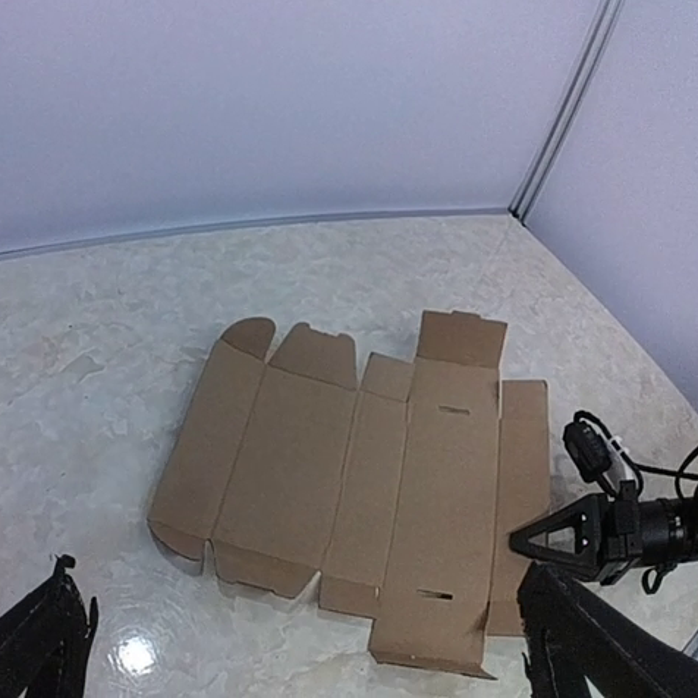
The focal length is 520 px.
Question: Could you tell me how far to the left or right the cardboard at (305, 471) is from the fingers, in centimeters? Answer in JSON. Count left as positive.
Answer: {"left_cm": -0.8}

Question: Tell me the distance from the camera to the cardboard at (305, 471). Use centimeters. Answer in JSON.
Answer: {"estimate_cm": 43.5}

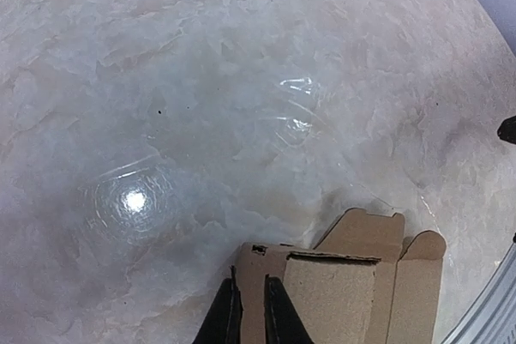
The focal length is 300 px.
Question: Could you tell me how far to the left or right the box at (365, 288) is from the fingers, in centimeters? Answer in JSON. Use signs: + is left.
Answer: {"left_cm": -5.4}

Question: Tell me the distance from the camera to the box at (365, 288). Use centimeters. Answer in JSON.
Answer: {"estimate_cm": 12.3}

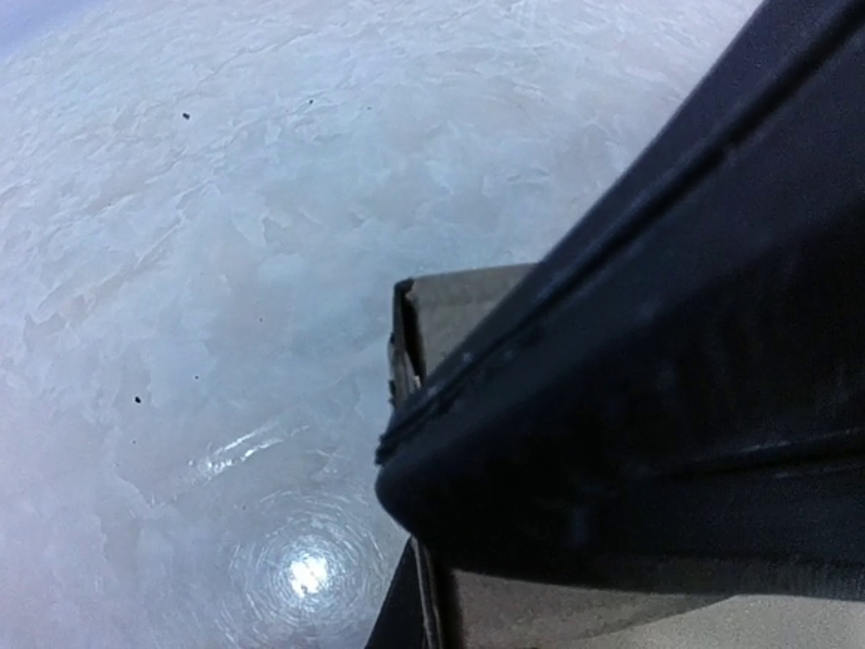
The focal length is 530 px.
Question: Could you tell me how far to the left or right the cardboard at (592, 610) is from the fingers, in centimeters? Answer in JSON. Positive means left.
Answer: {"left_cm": -3.8}

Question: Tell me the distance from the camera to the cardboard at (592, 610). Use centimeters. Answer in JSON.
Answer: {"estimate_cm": 11.3}

